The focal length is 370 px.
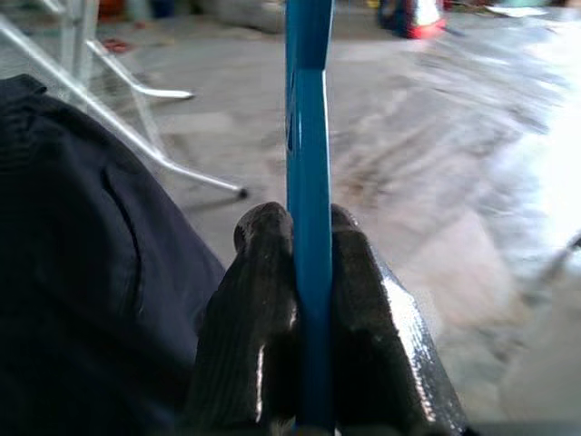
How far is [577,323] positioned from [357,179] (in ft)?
2.154

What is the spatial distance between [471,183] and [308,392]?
4.020 feet

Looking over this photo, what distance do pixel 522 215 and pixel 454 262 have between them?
297mm

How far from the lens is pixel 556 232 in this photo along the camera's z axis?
1.032 metres

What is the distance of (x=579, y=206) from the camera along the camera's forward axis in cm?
109.6

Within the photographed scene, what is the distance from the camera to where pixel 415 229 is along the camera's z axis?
1021mm

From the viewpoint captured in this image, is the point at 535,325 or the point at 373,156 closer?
the point at 535,325

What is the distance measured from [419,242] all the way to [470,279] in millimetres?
152

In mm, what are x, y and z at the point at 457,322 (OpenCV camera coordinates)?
(394, 255, 866)

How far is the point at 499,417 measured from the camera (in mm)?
758

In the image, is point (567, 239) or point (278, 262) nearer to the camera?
point (278, 262)

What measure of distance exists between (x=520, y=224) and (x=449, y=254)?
0.842 ft

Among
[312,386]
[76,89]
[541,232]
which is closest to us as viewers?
[312,386]

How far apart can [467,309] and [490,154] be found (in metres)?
0.604

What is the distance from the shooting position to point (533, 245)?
3.284 feet

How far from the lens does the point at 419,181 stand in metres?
1.139

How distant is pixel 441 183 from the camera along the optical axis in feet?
3.731

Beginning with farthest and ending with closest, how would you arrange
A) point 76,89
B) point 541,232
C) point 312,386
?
point 541,232 > point 76,89 > point 312,386

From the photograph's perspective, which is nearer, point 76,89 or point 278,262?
point 278,262

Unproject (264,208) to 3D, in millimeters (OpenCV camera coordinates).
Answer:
(-6, -1, 86)

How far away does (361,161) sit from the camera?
1.186 metres

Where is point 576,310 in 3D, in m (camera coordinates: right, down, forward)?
(0.695, 0.233, 0.889)

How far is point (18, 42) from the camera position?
2.145 ft
